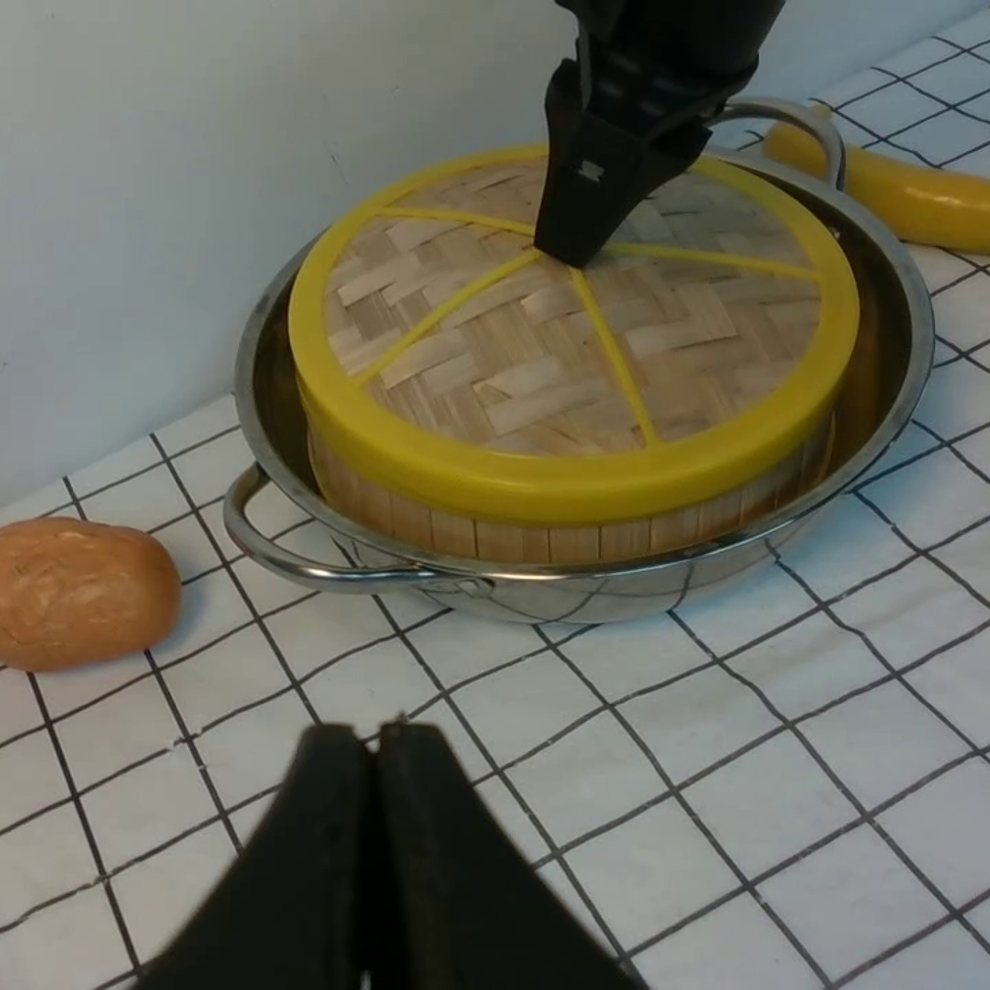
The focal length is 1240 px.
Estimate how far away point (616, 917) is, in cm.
39.8
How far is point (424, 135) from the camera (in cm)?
59.3
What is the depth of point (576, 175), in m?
0.42
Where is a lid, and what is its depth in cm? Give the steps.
Position in the image: (545, 393)
Opposite edges: (289, 321), (848, 354)
Apparent span = √((848 − 289)² + (354 − 321)²) = 560 px
True span ≈ 20.5 cm
Depth = focal length × true span ÷ apparent span = 1240 × 20.5 ÷ 560 = 45.4 cm
